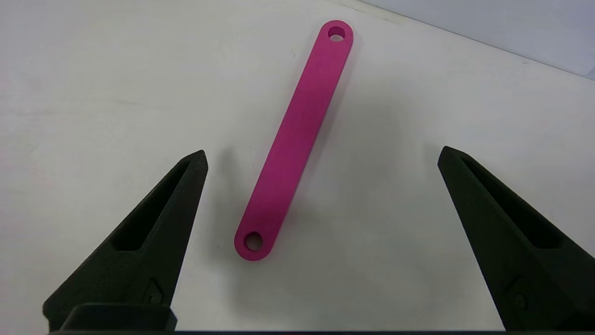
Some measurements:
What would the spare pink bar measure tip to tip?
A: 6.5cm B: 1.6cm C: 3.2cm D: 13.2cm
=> D
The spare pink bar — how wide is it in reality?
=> 1.9cm
